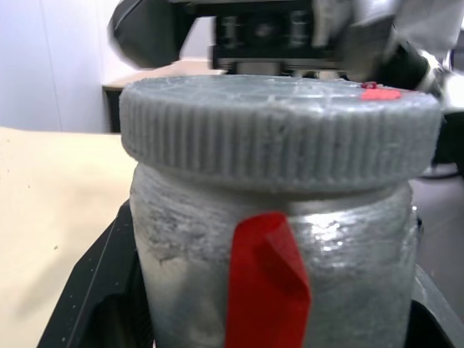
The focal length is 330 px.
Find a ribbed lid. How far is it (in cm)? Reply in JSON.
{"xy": [280, 125], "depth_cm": 5.4}
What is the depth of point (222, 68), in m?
0.168
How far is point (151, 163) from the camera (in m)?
0.058
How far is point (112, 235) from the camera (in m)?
0.072
